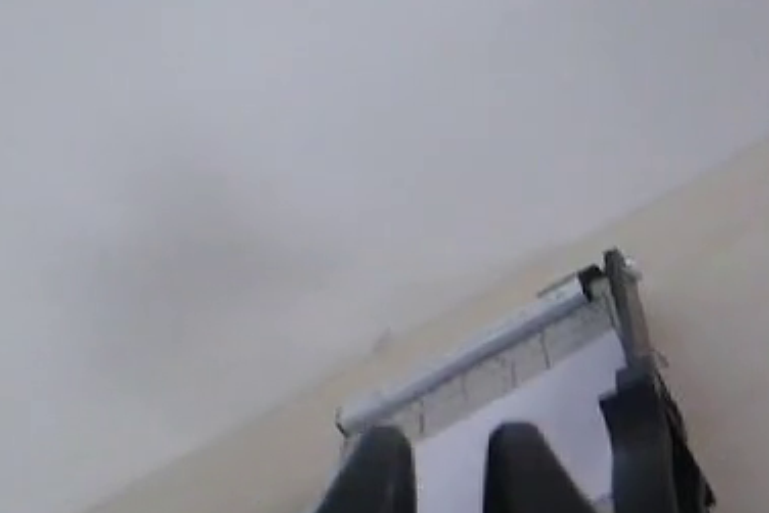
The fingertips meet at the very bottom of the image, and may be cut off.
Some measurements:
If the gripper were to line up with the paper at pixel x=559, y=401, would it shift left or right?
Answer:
right
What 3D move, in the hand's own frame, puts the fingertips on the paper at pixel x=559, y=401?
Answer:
right by 5.5 centimetres, down by 17.5 centimetres, forward by 32.1 centimetres
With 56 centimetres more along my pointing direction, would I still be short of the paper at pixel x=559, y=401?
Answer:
no
